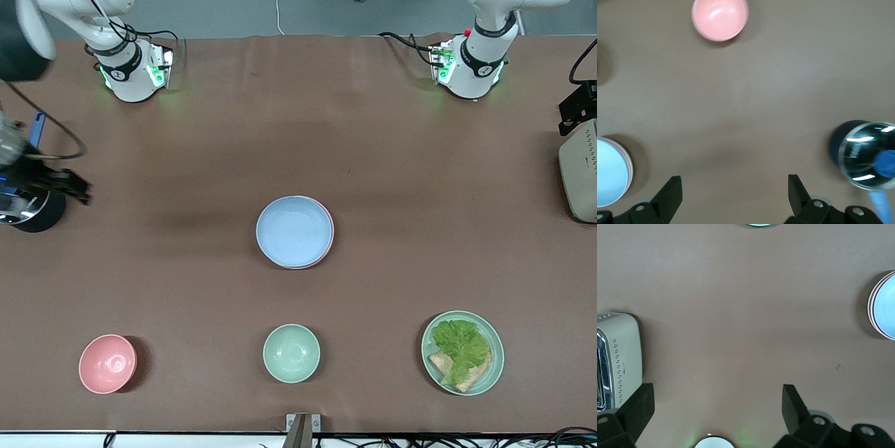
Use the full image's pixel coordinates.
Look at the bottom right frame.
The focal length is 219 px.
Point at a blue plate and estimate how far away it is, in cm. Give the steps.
Position in the image: (892, 305)
Edges: (891, 277), (891, 337)
Size in pixels = 337 − 277 = 60 px
Real size ≈ 16.6 cm
Depth = focal length × real size ÷ size in pixels = 219 × 16.6 ÷ 60 = 60.6 cm
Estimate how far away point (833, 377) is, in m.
0.658
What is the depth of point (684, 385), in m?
0.672
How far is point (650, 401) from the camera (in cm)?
14.6
